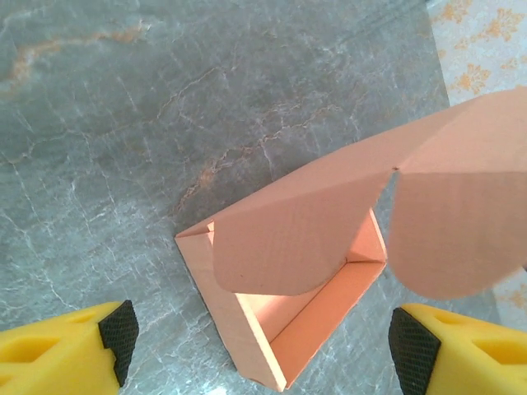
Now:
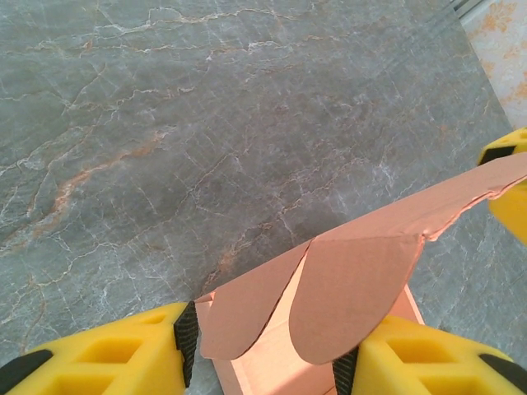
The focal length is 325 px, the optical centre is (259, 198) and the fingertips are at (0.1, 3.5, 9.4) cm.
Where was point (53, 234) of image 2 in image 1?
[10, 107]
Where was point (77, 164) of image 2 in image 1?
[44, 31]
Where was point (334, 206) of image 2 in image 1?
[310, 145]
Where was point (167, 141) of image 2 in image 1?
[152, 34]
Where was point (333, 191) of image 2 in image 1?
[310, 131]
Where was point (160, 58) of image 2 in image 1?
out of view
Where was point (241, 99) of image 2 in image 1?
[233, 13]
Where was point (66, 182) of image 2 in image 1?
[28, 47]
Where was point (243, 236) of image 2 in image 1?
[224, 156]
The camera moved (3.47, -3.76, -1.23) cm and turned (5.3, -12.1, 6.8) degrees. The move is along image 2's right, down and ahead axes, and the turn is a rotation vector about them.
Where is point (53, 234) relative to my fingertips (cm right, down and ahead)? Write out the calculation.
In image 1: (10, 107)
Lens distortion: small
Corrected for the turn = (10, 107) rotated by (-5.3, 12.1, -6.8) degrees = (102, 170)
Disparity in y = 170 − 234 = -64 px
Pixels from centre = 170 − 198 = -28 px
Depth = (focal length × move down − pixels from centre × move ahead) / disparity = (325 × (-3.76) − (-28) × (-1.23)) / (-64) = (-1222 − 34.44) / (-64) = -1256.44 / (-64) = 19.6 cm
Right of the camera = (x − centre x) × depth / focal length = (53 − 259) × 19.6 / 325 = -12.4 cm
Down from the camera = (y − centre y) × depth / focal length = (234 − 198) × 19.6 / 325 = 2.2 cm
From the fingertips = (right, down, depth) − fingertips = (-12.4, 2.2, 19.6) − (0.1, 3.5, 9.4) = (-12.5, -1.3, 10.2) cm
Between the fingers? no
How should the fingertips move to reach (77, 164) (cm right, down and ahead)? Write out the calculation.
In image 1: (44, 31)
Lens distortion: small
Corrected for the turn = (44, 31) rotated by (-5.3, 12.1, -6.8) degrees = (124, 101)
Disparity in y = 101 − 164 = -63 px
Pixels from centre = 101 − 198 = -97 px
Depth = (focal length × move down − pixels from centre × move ahead) / disparity = (325 × (-3.76) − (-97) × (-1.23)) / (-63) = (-1222 − 119.31) / (-63) = -1341.31 / (-63) = 21.3 cm
Right of the camera = (x − centre x) × depth / focal length = (77 − 259) × 21.3 / 325 = -11.9 cm
Down from the camera = (y − centre y) × depth / focal length = (164 − 198) × 21.3 / 325 = -2.2 cm
From the fingertips = (right, down, depth) − fingertips = (-11.9, -2.2, 21.3) − (0.1, 3.5, 9.4) = (-12.0, -5.7, 11.9) cm
Between the fingers? no
